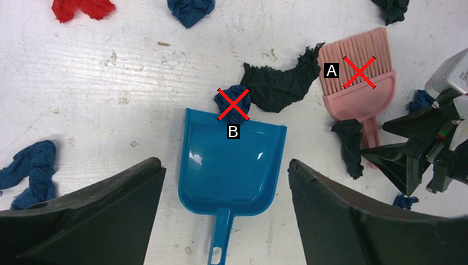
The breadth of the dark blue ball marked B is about 1.4 inches.
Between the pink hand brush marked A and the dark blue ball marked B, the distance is 7.6 inches.
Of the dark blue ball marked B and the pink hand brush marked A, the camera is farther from the pink hand brush.
